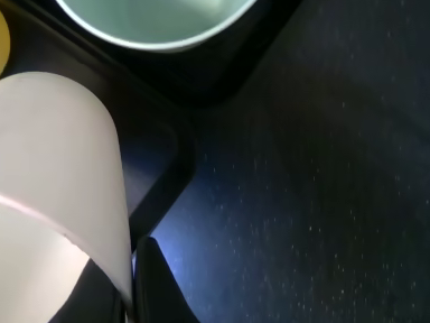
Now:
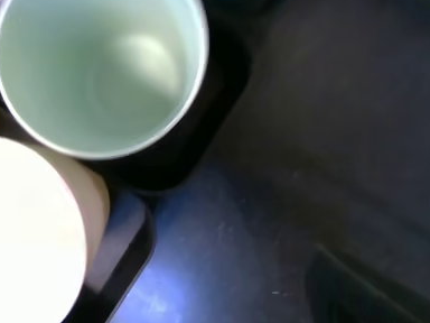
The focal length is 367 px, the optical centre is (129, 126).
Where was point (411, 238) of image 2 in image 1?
out of view
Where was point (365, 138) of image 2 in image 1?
[422, 68]
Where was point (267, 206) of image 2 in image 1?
[308, 139]
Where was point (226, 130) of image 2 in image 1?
[269, 56]
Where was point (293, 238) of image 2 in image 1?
[334, 174]
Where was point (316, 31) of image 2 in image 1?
out of view
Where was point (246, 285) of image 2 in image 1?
[279, 222]
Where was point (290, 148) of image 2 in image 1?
[338, 77]
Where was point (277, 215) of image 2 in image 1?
[318, 149]
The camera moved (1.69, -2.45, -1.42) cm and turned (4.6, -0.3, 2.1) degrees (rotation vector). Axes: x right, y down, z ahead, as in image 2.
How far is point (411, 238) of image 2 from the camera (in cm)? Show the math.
Same point in image 1: out of view, so can't triangulate
Depth by eye: about 18.2 cm
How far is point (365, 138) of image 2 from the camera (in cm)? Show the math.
Same point in image 1: (422, 68)
Lens distortion: too large to triangulate
Depth by eye: about 18.3 cm
